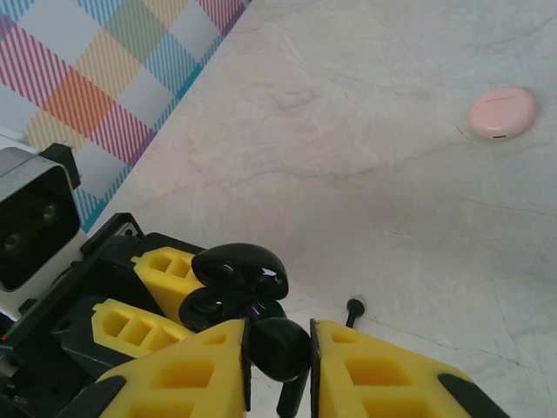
distance from camera to the pink case at (502, 111)? No need to be exact. -> 29 cm.
From the camera, how far is the glossy black earbud at (280, 347)? No need to be exact. -> 9 cm.
Let me know the depth of the open case at (234, 279). No need to be exact. -> 14 cm.
